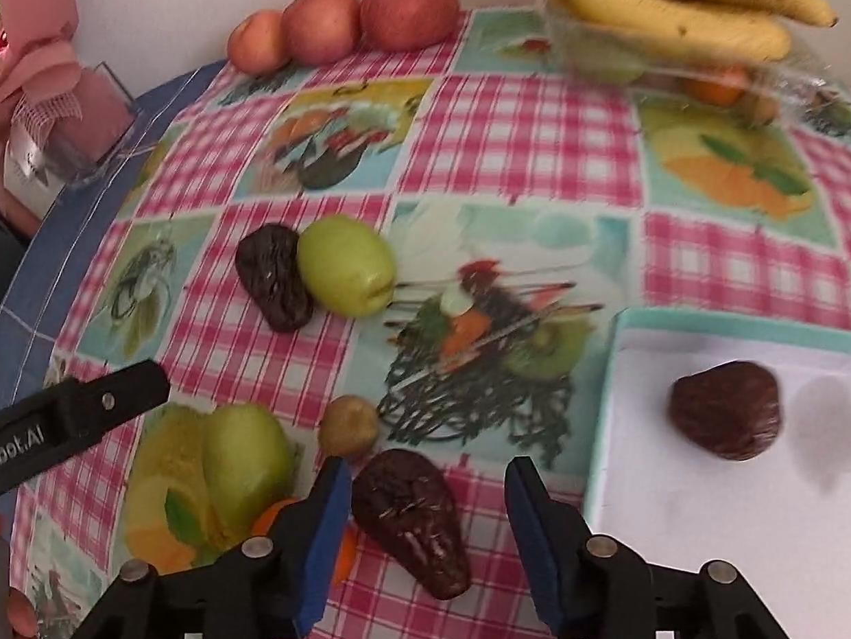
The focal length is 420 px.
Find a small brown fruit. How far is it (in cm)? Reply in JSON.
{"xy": [350, 426], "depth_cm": 14.9}
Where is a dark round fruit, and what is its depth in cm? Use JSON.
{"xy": [726, 409], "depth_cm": 10.8}
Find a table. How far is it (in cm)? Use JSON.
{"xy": [494, 136], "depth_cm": 19.9}
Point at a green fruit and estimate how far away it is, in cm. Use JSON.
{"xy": [348, 266], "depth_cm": 15.7}
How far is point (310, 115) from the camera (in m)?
0.249
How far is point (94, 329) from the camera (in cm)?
24.2
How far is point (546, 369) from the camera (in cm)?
15.6
